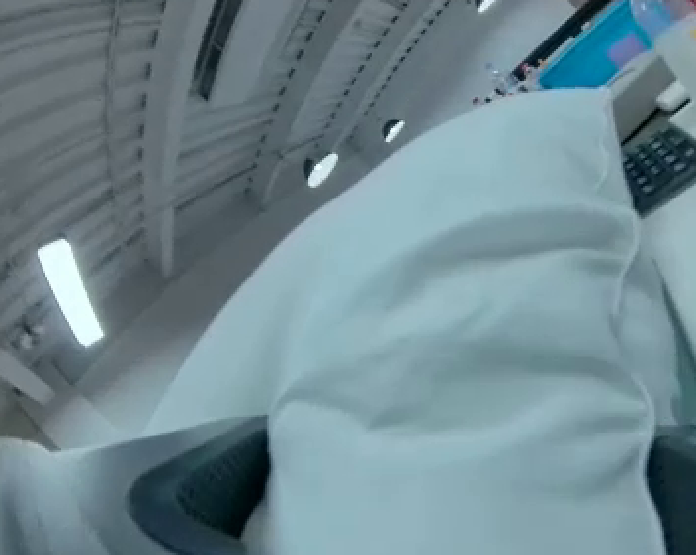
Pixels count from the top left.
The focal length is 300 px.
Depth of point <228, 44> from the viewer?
192.6 centimeters.
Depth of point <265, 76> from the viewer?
306.3 centimeters.
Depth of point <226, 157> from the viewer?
374.3 centimeters.
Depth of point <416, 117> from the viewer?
525.2 centimeters.
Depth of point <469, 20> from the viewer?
377.4 centimeters.
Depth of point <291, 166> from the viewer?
551.4 centimeters.
